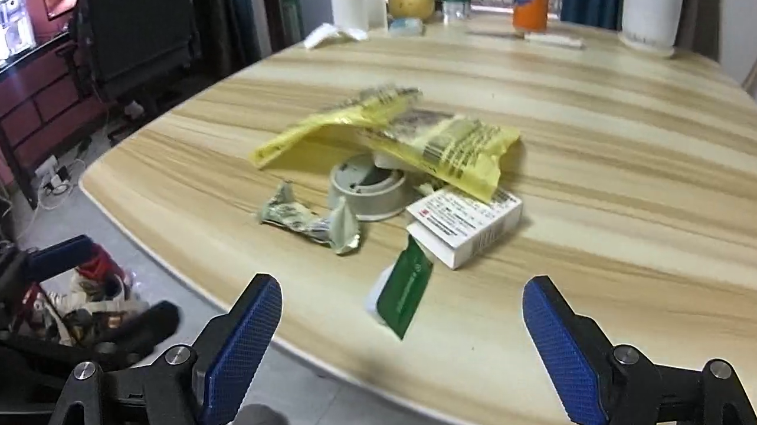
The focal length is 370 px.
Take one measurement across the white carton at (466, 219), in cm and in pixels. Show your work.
Real size ≈ 4.1 cm
Endpoints: (444, 188), (486, 247)
Size in pixels = √((486 - 444)² + (247 - 188)²) = 72 px
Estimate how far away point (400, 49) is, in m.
0.504
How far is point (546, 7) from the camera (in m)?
0.551
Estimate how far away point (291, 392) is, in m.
0.582
